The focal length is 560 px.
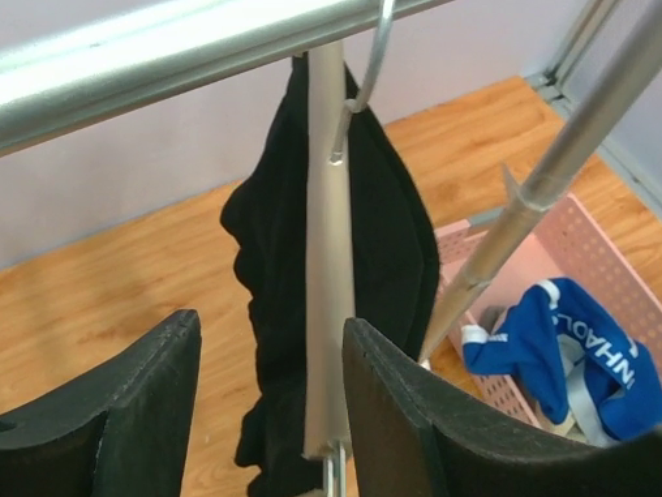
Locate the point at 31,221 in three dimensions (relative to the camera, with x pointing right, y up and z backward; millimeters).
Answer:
(-340, 31, -602)

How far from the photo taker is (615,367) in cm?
54.8

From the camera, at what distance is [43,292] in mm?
632

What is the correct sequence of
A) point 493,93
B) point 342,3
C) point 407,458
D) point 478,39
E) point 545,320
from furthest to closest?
point 493,93
point 478,39
point 545,320
point 342,3
point 407,458

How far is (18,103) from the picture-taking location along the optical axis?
100 millimetres

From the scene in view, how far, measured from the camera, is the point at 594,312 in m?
0.574

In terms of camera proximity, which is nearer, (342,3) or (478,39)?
(342,3)

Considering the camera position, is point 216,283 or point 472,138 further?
point 472,138

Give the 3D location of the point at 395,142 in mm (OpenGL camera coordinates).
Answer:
(90, 152, -829)

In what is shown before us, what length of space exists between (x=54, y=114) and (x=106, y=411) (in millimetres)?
60

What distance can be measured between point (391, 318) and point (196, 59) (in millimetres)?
138

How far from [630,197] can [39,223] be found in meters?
0.785

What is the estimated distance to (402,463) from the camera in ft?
0.271

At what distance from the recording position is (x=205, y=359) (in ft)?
2.054

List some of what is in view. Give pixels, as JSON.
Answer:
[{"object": "black cloth", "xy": [385, 248]}]

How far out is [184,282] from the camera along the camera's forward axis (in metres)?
0.668

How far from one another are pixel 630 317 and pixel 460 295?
1.121ft

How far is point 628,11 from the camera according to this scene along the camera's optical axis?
84.4 cm
